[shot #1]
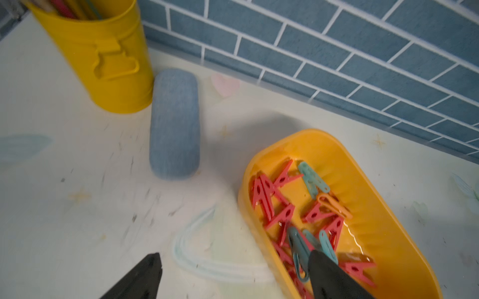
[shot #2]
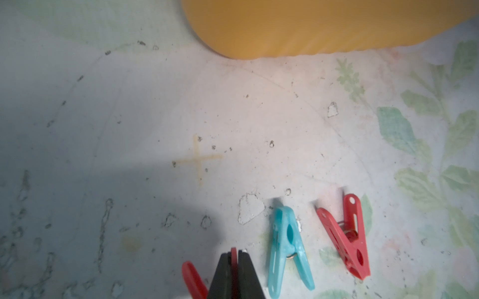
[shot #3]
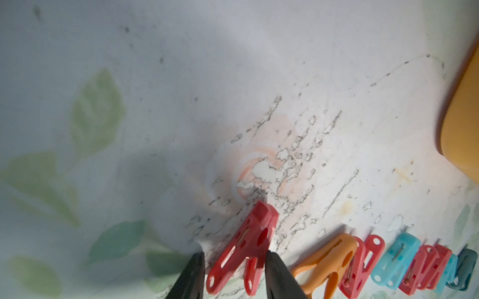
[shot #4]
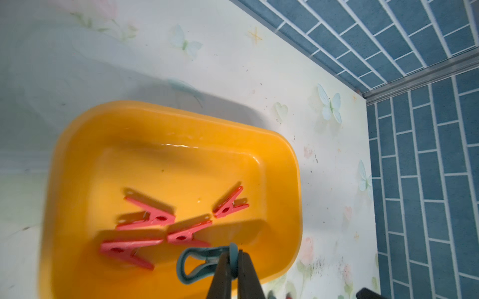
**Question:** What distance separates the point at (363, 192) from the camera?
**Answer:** 476mm

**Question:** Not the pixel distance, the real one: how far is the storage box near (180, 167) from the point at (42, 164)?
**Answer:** 121mm

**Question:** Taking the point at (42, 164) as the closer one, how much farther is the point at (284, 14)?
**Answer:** 190mm

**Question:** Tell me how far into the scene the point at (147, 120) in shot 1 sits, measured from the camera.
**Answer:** 242mm

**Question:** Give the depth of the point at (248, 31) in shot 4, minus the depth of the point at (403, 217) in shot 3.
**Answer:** 140mm

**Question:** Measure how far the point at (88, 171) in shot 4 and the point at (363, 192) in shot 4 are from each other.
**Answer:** 603mm

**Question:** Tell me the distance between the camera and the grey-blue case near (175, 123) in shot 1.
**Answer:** 212mm

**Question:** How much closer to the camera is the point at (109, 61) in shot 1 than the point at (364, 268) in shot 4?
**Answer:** 261mm

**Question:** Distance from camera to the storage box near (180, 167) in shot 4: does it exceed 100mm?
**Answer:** Yes

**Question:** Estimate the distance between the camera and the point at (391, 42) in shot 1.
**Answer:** 255mm

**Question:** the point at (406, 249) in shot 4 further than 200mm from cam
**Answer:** Yes

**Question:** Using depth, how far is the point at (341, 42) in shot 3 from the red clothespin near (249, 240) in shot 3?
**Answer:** 112mm

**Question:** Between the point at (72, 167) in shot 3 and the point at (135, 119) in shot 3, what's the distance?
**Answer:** 29mm

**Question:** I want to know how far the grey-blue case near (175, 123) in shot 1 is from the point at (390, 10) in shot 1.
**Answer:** 316mm

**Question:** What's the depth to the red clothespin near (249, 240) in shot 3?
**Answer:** 89mm

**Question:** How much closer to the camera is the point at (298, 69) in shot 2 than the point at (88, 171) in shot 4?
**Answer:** 29mm

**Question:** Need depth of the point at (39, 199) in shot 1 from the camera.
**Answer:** 179mm

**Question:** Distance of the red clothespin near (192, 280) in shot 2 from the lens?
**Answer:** 91mm

